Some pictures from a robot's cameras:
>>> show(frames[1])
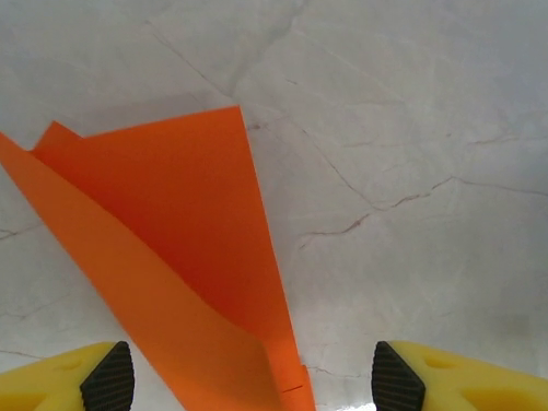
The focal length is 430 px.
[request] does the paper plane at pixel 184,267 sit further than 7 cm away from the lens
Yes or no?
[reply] Yes.
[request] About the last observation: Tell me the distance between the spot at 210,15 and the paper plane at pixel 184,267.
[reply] 9.7 cm.
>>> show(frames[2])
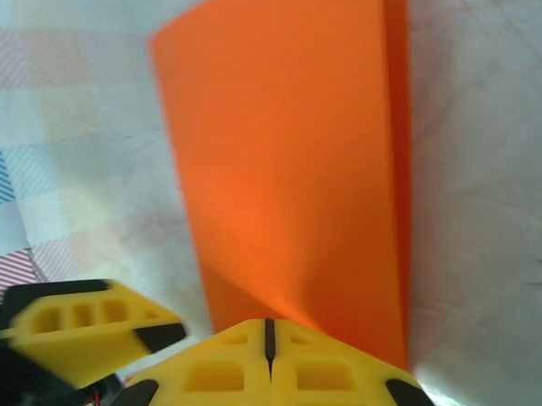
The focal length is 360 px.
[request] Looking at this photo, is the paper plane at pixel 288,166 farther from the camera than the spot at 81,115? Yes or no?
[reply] No.
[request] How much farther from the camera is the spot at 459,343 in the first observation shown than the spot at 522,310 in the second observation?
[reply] 10.7 cm.
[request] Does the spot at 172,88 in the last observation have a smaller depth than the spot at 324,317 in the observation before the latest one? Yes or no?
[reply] Yes.
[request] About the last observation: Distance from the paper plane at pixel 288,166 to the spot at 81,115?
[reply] 17.5 cm.
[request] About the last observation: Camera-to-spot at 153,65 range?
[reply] 14.0 cm.
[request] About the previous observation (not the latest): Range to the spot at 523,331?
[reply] 18.1 cm.
